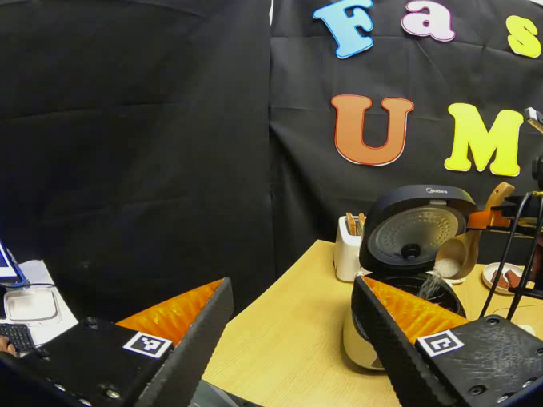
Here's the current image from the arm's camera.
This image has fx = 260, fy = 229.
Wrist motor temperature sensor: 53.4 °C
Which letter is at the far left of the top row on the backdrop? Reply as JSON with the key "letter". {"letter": "F"}
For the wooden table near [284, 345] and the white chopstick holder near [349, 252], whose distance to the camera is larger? white chopstick holder
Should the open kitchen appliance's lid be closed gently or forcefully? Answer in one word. Gently
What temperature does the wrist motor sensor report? 53.4 °C
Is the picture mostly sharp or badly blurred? Mostly sharp
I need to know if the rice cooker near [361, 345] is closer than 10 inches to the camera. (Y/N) N
